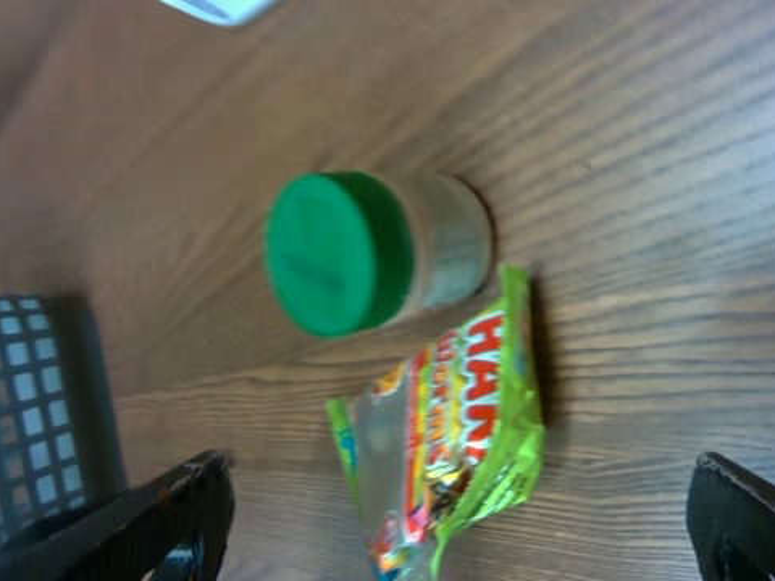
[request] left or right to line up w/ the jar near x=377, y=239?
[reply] Left.
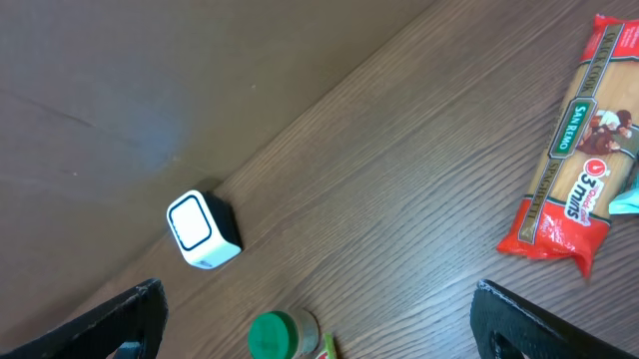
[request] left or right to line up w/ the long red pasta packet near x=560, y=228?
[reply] Right.
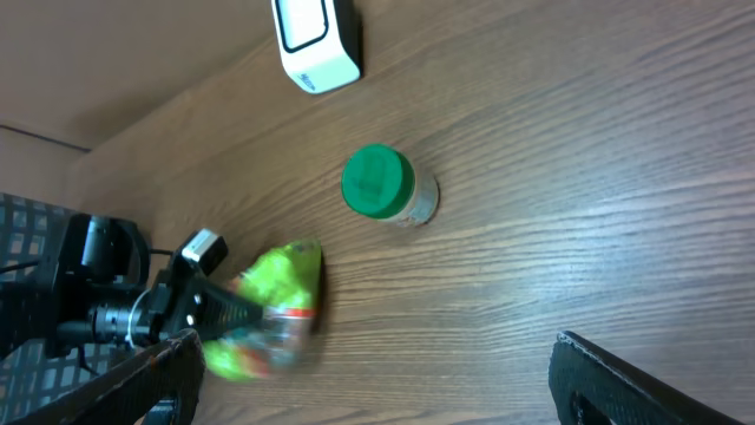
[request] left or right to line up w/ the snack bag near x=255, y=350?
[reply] Left.
